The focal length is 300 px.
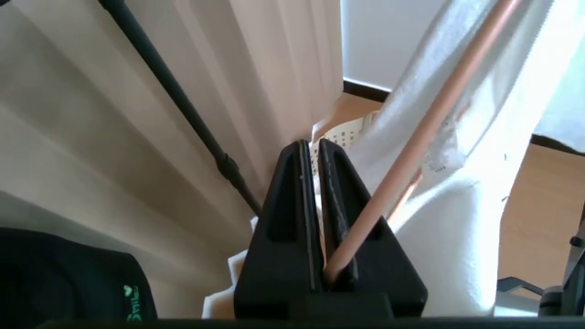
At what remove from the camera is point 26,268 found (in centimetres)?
40.9

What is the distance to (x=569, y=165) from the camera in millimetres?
1214

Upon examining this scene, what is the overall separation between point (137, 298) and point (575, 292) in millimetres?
677

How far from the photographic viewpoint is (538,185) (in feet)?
3.894

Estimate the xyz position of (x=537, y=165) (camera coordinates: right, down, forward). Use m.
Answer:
(1.049, -0.002, 1.233)

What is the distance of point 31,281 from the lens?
15.99 inches

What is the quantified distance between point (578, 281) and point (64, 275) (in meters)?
0.663

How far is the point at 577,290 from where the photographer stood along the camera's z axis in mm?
299

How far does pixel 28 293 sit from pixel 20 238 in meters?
0.084

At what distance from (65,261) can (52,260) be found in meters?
0.020

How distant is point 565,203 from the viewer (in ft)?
3.716

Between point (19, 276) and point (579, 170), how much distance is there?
5.738ft

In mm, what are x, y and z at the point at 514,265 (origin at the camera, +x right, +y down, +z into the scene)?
(801, 353, 1042)

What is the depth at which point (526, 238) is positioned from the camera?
108.4 centimetres

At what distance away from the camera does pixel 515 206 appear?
115.7 centimetres

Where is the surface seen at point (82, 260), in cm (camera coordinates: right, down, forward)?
(-35.3, 16.0, 50.2)

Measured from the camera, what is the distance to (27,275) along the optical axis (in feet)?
1.327
